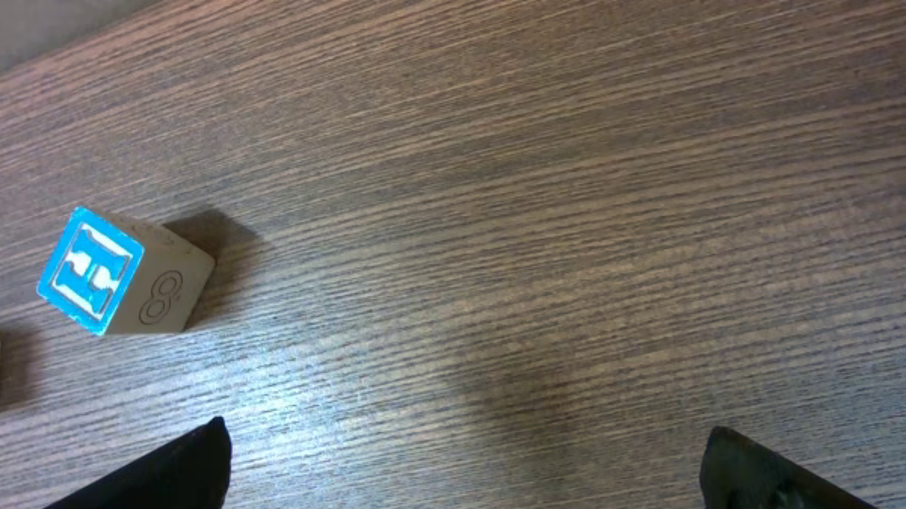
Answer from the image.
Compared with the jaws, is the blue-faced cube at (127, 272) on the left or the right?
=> Left.
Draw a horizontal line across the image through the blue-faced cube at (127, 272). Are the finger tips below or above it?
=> Below.
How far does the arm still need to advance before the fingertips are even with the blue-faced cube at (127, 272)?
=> 55 millimetres.
